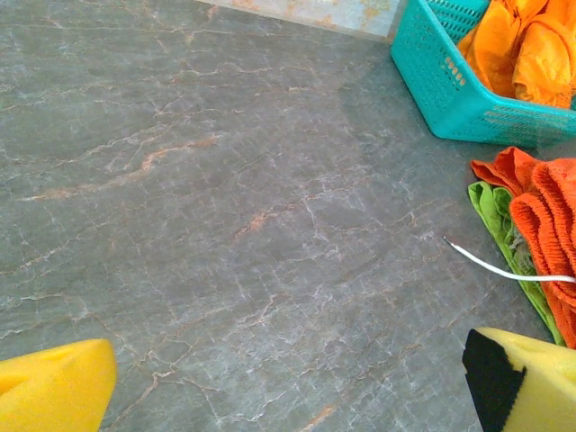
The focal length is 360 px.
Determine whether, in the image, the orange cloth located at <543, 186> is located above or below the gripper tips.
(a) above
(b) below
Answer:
a
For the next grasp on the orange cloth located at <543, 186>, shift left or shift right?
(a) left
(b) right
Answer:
b
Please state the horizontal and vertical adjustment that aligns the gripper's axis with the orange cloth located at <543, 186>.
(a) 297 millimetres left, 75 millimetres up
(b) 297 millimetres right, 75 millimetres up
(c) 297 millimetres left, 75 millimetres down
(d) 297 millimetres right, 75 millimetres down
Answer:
d
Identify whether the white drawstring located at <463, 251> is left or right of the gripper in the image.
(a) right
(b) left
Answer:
a
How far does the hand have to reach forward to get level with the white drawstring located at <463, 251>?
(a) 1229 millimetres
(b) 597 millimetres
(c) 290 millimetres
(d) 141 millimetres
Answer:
c
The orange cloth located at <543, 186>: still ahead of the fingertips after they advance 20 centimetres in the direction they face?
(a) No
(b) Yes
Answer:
b
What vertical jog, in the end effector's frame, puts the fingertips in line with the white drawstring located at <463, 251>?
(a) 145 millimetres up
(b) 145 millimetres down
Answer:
b
